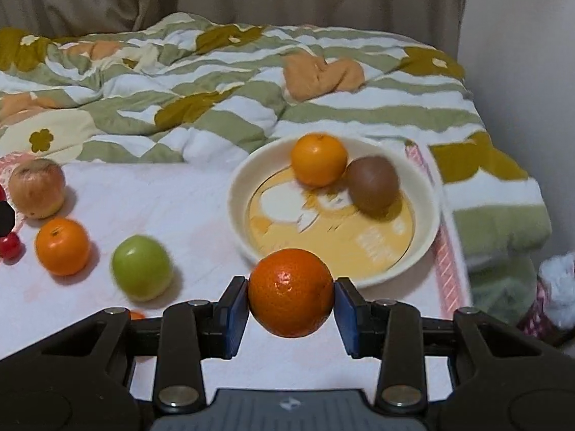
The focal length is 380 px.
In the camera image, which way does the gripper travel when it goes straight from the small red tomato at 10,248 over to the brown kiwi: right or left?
right
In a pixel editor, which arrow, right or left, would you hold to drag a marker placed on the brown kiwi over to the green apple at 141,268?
left
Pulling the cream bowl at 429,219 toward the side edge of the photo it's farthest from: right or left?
left
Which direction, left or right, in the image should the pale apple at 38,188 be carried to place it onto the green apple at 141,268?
right
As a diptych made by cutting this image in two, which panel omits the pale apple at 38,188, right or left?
right
